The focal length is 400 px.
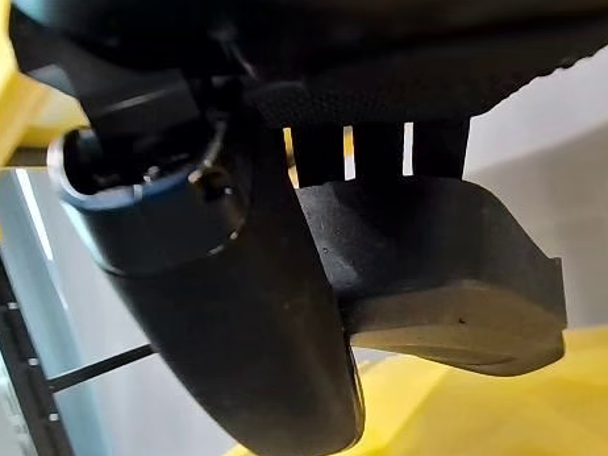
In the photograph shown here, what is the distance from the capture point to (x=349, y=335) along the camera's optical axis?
8.1cm

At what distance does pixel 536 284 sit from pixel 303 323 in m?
0.07

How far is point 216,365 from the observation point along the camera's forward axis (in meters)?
0.07

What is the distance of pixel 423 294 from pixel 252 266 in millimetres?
39

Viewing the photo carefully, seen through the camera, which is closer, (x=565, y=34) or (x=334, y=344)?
(x=565, y=34)

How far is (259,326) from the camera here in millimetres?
65

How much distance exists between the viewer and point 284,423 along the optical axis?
0.07 meters

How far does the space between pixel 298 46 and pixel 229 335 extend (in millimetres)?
44

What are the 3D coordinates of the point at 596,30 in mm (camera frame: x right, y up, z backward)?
(38, 26, -51)

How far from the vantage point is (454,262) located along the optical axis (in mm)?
86

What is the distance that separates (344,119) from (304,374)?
4.5 cm

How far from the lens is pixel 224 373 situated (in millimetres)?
69

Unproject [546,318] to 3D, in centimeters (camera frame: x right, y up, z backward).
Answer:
(6.5, -2.4, -9.9)

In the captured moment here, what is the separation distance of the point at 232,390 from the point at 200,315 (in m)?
0.02

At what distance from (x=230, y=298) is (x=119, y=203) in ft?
0.07

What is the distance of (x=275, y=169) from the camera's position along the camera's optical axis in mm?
66

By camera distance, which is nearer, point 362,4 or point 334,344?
point 362,4

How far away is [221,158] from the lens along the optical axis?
5.7 centimetres

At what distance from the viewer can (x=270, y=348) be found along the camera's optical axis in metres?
0.07

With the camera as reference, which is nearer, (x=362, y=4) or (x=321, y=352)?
(x=362, y=4)

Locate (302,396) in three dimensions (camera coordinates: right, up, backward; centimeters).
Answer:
(0.0, -3.2, -7.3)
